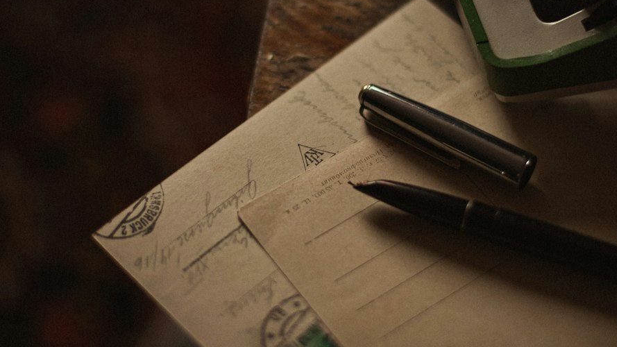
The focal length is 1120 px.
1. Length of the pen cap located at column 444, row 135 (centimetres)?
6.5
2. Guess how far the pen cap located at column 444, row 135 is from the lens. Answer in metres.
0.389
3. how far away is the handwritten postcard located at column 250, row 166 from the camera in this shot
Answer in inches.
16.0
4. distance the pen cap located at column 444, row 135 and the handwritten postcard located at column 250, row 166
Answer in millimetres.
72
